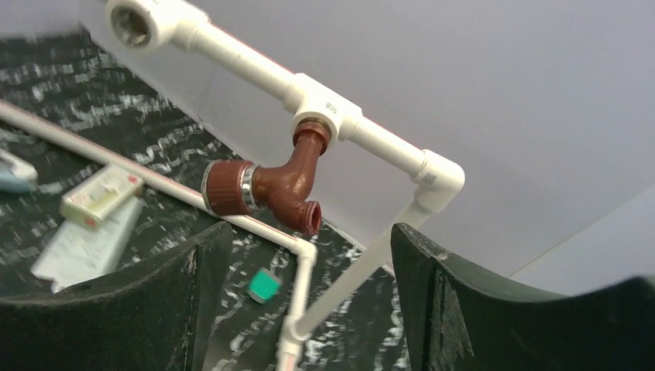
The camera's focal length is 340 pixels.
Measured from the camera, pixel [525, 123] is 23 in away.
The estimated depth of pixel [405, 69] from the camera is 24 in.
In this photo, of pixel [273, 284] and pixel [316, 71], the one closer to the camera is pixel [273, 284].
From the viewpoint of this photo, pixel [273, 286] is 22 in away.
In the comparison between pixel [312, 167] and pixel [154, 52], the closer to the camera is pixel [312, 167].
